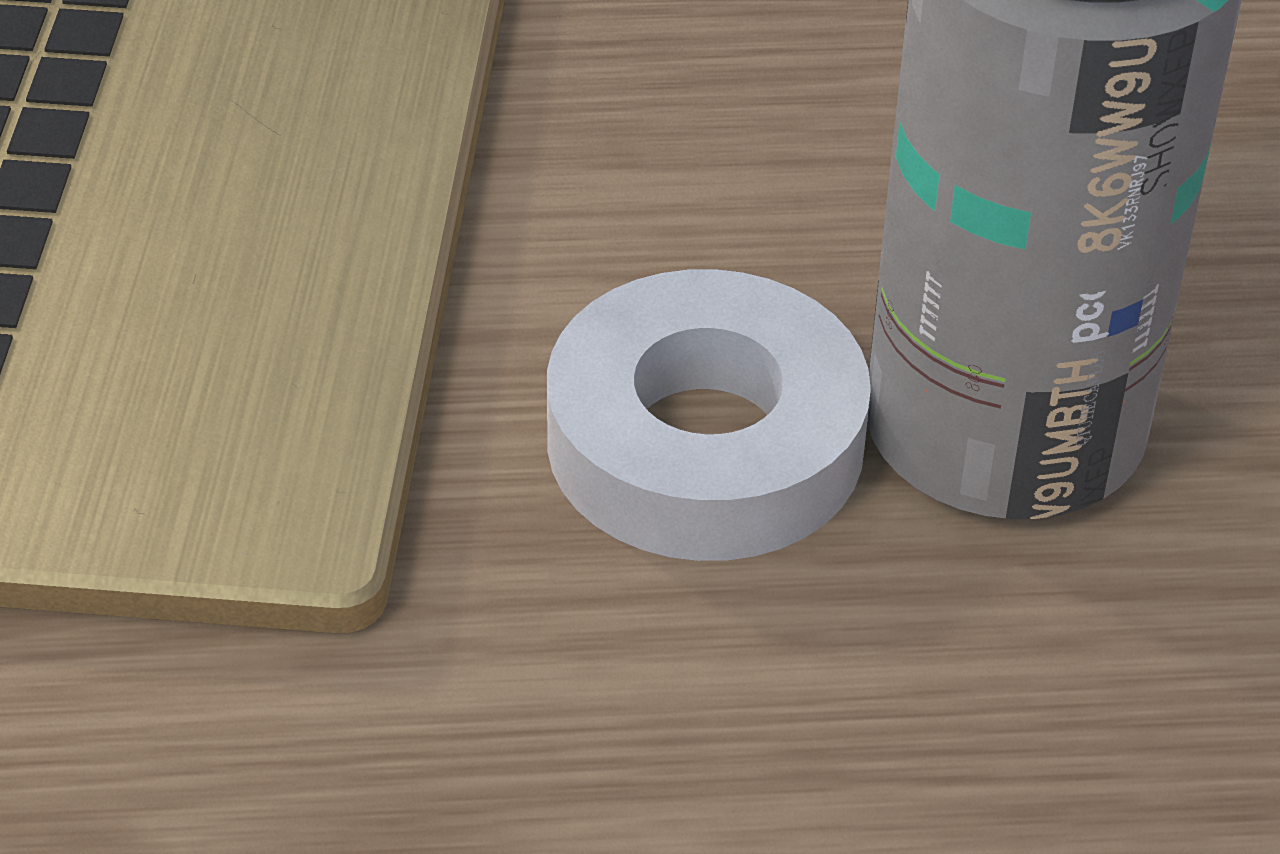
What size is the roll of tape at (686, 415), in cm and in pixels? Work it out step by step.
Physical span ≈ 6.8 cm
Opposite edges: (547, 415), (867, 415)
Span in the image = 867 - 547 = 320 px
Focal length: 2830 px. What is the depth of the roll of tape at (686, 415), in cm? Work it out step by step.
Depth = focal length · physical span / span in the image = 2830 · 6.8 / 320 = 60.1 cm
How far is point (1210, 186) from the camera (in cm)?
68.0
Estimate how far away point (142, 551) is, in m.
0.579
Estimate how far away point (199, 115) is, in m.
0.674
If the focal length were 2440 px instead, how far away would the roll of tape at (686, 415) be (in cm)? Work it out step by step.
Depth = focal length · physical span / span in the image = 2440 · 6.8 / 320 = 51.9 cm
